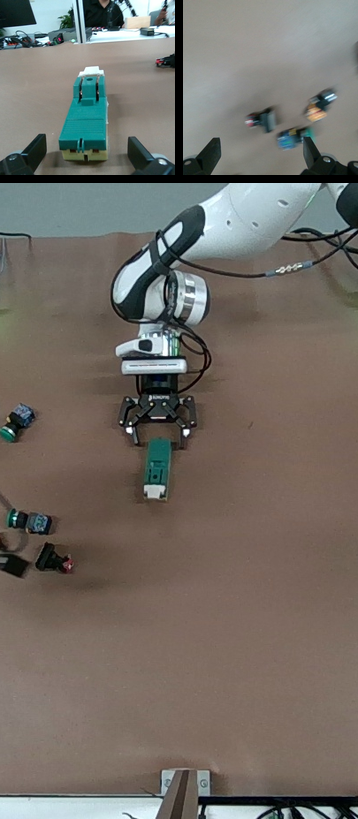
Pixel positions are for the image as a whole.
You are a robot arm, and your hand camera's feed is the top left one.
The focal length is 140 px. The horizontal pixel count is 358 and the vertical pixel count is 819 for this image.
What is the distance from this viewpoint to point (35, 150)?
0.128m

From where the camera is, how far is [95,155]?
13.0 centimetres

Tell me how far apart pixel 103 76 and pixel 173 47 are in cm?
43.8

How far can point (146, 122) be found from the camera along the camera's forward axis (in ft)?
0.576

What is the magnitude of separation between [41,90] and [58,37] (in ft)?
1.860

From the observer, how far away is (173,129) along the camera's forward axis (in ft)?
0.522

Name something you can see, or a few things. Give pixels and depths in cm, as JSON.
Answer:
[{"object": "switch", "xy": [85, 124], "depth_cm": 13.9}]

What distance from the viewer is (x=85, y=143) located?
124 millimetres

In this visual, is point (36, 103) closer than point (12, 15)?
Yes

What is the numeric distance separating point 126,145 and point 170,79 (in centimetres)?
19.3

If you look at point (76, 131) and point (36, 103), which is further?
point (36, 103)

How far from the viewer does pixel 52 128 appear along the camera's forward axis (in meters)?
0.184

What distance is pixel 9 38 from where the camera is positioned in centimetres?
79.6

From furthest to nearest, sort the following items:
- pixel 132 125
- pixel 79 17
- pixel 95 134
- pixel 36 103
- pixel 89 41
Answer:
pixel 89 41, pixel 79 17, pixel 36 103, pixel 132 125, pixel 95 134

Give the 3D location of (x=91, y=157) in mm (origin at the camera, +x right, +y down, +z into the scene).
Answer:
(4, 66, 132)

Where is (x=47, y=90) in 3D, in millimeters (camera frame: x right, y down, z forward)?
(-79, 5, 287)

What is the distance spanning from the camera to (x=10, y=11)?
0.927 m
